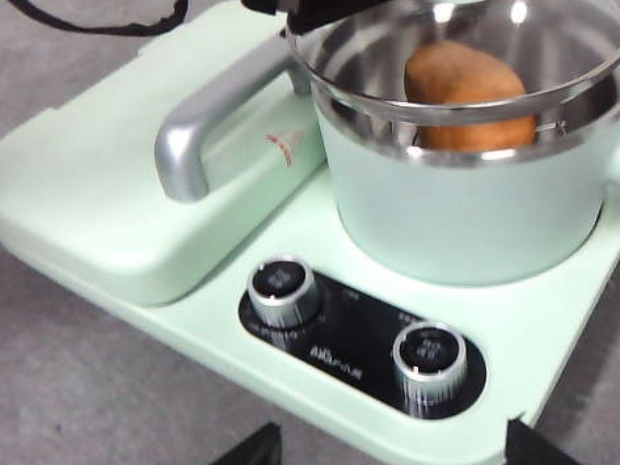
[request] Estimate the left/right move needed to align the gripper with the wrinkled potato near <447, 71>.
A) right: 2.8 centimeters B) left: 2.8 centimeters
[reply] A)
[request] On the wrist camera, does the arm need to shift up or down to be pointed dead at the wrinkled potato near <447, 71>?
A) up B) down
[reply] A)
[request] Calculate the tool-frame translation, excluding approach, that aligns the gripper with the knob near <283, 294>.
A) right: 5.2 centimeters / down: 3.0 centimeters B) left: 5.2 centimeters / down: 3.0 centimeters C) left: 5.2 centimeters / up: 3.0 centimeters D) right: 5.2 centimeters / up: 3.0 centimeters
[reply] B)
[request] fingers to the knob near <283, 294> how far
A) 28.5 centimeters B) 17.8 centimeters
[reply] B)
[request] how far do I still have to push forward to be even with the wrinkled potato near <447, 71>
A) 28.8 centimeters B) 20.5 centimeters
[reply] B)
